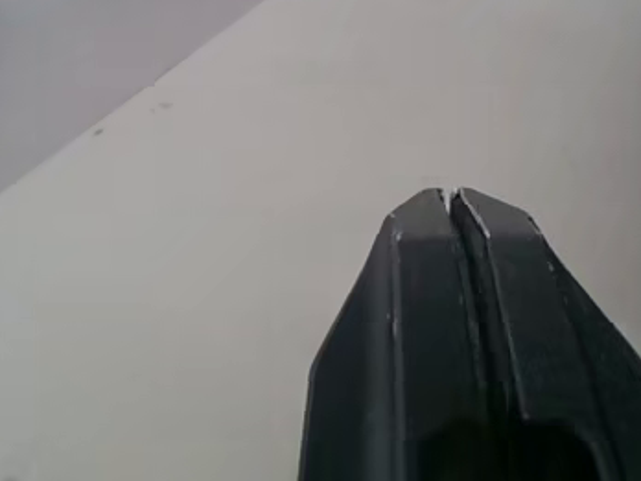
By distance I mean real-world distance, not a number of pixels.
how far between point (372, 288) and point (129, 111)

approximately 225 millimeters

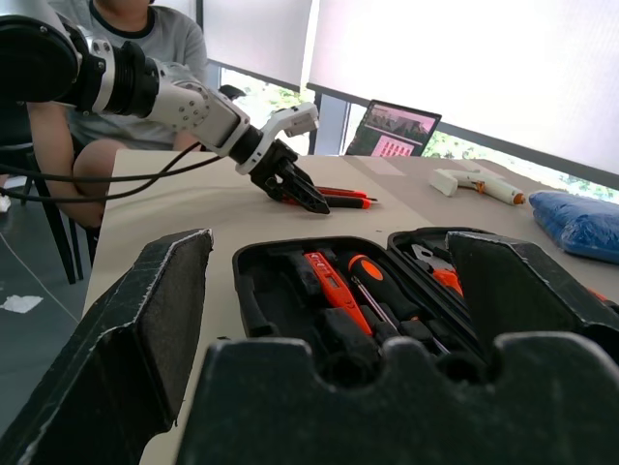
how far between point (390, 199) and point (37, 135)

approximately 809 millimeters

